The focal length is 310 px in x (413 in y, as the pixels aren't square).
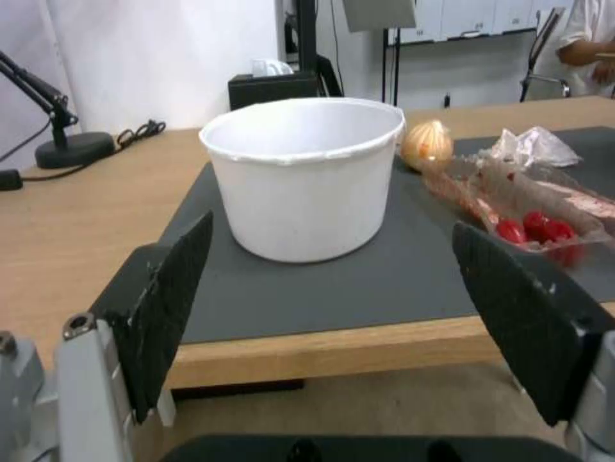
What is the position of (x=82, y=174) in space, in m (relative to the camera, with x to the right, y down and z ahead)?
(-0.440, -0.085, 0.607)

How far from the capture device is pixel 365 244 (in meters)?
0.354

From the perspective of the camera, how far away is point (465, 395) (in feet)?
3.683

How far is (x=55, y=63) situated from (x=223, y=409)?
0.940 meters

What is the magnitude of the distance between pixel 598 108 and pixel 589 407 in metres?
0.971

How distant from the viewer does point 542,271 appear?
9.0cm

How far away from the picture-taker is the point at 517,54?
2830 mm

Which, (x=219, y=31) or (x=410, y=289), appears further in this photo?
(x=219, y=31)

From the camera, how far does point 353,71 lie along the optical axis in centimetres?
285.1

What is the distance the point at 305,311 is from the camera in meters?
0.281

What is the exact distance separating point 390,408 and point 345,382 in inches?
6.93

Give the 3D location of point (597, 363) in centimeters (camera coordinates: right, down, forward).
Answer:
(6.8, 2.3, 7.3)

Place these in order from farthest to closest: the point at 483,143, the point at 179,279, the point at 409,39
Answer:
1. the point at 409,39
2. the point at 483,143
3. the point at 179,279

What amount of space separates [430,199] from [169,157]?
1.694 ft

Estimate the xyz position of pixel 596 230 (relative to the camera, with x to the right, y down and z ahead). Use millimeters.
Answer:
(275, -2, 297)

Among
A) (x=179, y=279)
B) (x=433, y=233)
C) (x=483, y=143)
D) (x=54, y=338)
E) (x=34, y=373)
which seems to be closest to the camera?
(x=34, y=373)

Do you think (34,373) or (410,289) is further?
(410,289)

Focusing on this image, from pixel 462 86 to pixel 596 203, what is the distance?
9.905 ft

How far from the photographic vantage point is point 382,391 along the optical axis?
1152 millimetres

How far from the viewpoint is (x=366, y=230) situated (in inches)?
13.39

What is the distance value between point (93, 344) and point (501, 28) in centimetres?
338.9

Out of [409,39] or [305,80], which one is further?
[409,39]

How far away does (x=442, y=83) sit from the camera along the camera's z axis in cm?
290.8
